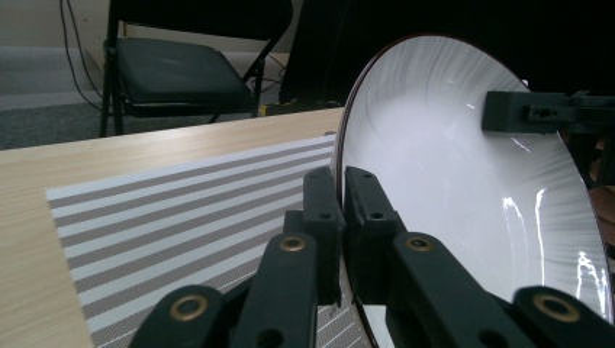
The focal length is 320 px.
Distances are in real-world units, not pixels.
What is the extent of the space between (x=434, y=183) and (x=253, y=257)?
0.200 meters

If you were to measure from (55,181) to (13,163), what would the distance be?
0.144ft

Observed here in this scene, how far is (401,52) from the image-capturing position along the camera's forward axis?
15.4 cm

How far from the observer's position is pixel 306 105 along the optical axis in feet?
5.563

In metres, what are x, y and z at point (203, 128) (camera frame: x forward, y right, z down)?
(0.434, -0.144, -0.063)

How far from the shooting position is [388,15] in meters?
1.414

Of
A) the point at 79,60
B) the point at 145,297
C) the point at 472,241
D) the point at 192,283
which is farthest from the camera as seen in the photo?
the point at 79,60

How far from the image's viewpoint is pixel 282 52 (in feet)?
6.983

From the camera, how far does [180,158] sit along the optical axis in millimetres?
376

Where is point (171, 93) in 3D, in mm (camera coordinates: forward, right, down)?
(875, -380, -225)

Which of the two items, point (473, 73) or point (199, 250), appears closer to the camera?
point (473, 73)

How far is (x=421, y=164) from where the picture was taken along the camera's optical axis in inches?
6.73

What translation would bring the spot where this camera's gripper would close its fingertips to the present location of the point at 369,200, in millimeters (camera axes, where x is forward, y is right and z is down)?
(-30, 7, 0)

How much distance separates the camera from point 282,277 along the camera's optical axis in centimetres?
6.1

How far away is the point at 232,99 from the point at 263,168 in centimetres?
63.7

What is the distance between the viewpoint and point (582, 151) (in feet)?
0.644

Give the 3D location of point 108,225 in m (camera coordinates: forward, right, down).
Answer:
(0.283, -0.181, 0.047)

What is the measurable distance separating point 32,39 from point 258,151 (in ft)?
4.045

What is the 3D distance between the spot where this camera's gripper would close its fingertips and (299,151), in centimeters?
35.8

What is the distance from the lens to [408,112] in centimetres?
16.8

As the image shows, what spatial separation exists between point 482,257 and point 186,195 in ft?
0.925

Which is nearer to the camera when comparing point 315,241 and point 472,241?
point 315,241

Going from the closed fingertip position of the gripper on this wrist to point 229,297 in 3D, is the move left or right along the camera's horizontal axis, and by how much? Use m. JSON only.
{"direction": "left", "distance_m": 0.026}

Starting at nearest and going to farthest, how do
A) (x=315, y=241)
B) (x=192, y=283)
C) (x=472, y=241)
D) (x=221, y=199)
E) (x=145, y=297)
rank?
(x=315, y=241)
(x=472, y=241)
(x=145, y=297)
(x=192, y=283)
(x=221, y=199)

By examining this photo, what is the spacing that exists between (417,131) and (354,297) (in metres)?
0.117

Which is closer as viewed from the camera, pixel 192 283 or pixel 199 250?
pixel 192 283

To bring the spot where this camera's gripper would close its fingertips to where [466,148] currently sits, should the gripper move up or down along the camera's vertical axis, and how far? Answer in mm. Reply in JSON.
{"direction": "up", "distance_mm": 22}
